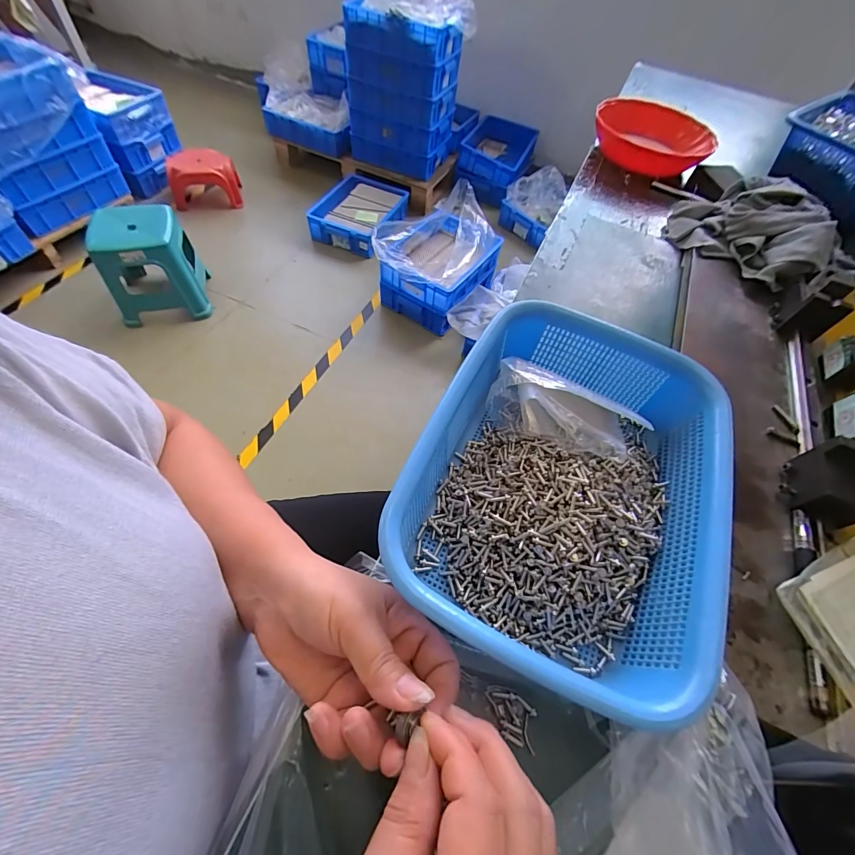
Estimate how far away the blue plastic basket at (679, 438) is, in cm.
30.1
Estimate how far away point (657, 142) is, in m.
0.67
